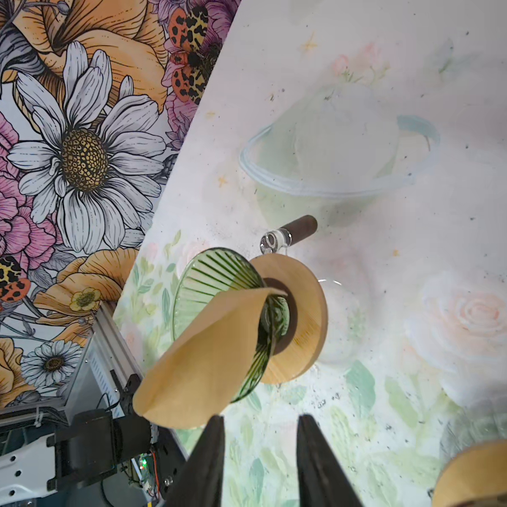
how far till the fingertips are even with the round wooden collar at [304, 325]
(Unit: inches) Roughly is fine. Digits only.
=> 4
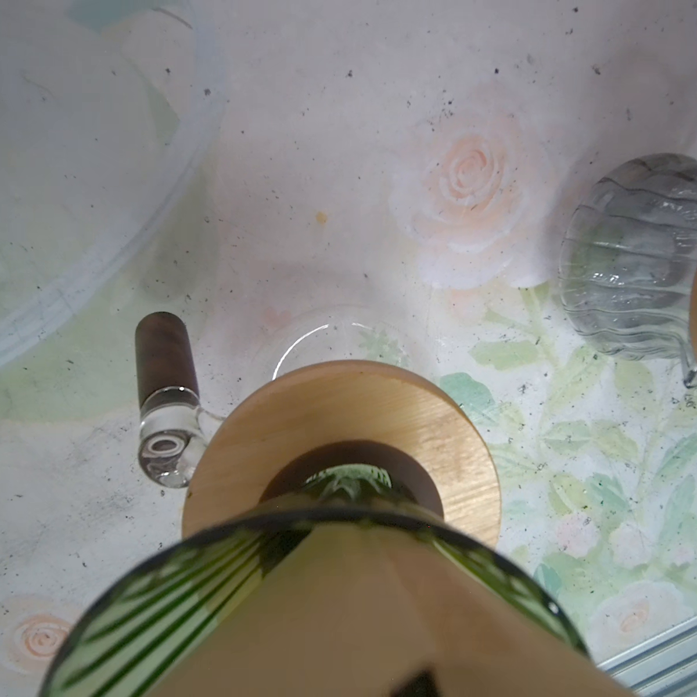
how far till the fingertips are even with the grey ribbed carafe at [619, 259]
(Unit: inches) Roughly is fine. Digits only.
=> 5
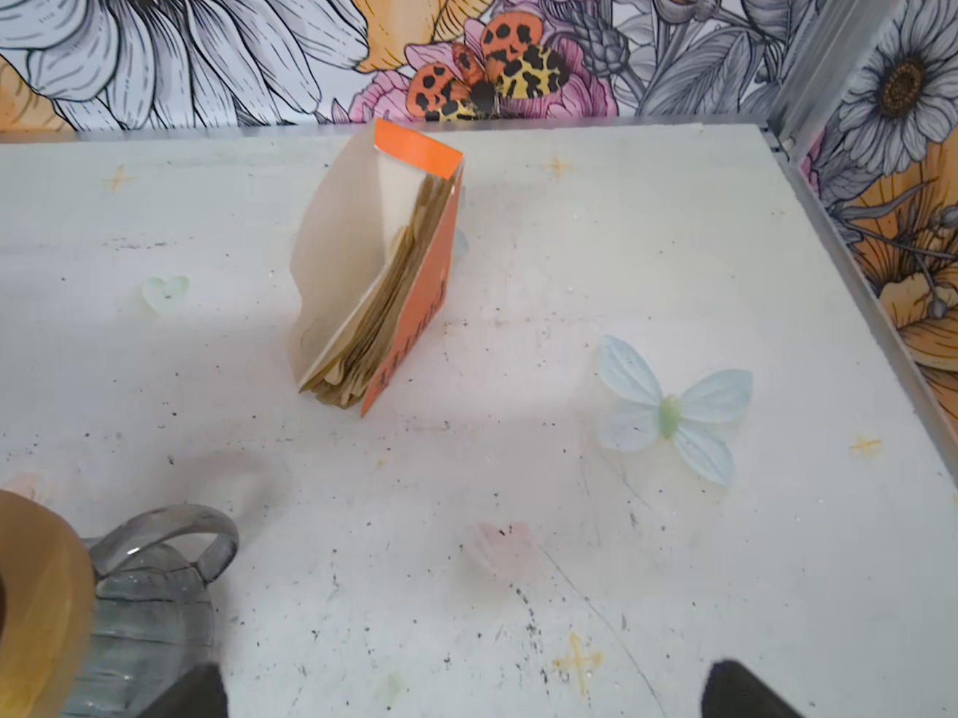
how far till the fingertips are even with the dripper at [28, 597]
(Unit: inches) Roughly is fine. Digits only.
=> 2
